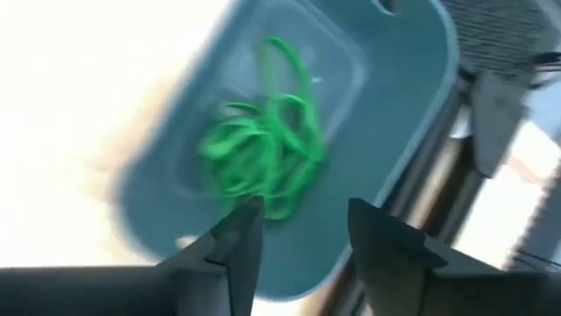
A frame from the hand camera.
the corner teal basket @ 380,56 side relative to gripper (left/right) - right
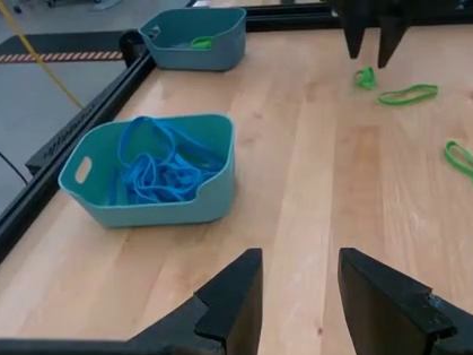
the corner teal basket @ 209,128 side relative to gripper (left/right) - left
